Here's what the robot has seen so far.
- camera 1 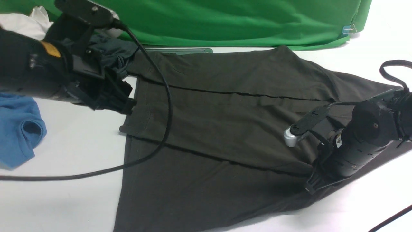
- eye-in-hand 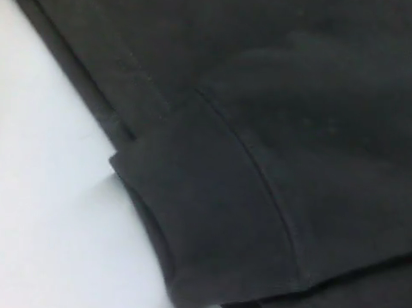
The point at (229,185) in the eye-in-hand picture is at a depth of 342 millimeters.
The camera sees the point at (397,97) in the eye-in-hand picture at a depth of 339 millimeters.
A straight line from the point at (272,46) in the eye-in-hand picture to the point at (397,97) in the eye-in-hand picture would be 62 millimeters long.
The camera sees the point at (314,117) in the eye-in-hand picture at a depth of 344 millimeters.
